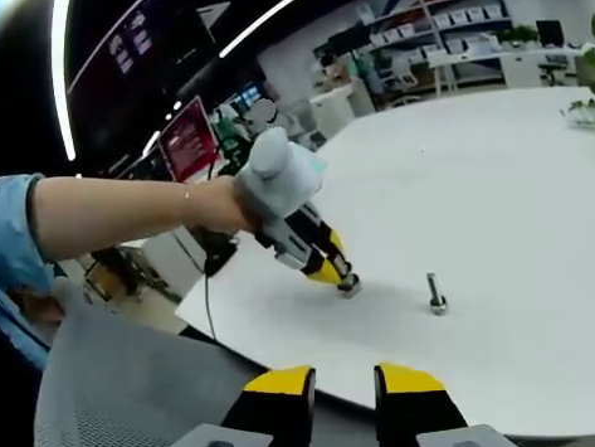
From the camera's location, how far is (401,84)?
4.307m

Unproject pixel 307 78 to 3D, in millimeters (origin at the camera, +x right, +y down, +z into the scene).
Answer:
(120, -3028, 4992)

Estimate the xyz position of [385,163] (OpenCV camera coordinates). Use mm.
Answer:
(228, -163, 666)

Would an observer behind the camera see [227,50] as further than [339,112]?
Yes

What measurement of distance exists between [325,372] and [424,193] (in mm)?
366

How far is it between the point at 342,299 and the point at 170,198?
0.263 m

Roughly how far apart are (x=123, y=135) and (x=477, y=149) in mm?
5996

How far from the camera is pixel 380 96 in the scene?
162.20 inches

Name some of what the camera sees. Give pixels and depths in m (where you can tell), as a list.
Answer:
- stud [437,294]: 0.251 m
- gray mesh chair [126,424]

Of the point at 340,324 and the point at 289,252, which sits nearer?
the point at 289,252

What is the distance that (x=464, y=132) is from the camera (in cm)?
58.9

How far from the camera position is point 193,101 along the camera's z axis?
0.770 meters

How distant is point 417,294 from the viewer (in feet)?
0.986

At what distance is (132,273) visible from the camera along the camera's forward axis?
3.961 m

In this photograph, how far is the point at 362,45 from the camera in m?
3.410

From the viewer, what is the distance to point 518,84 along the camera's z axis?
1.786m

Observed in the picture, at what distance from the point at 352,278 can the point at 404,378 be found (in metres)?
0.273

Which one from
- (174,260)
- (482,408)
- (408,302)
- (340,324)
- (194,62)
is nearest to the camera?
(482,408)
